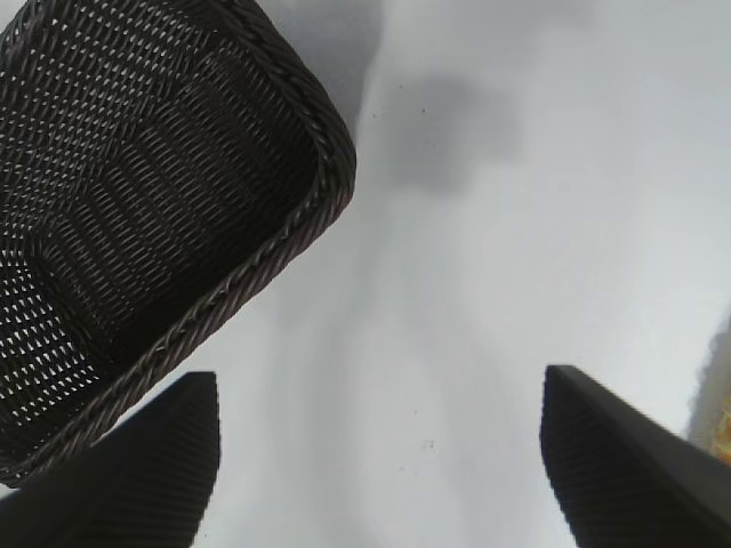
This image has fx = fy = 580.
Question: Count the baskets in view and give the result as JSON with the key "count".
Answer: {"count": 1}

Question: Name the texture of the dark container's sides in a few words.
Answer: Woven, wicker-like

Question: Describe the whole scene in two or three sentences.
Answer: An empty dark brown woven basket sits on a pale, slightly shiny surface at the upper left. Two dark, blurry gripper fingers reach in from the bottom corners. Part of a yellowish-brown object shows at the right edge.

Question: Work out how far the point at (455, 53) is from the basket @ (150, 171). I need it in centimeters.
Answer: 19.5

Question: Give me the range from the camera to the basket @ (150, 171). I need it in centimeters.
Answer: 36.2

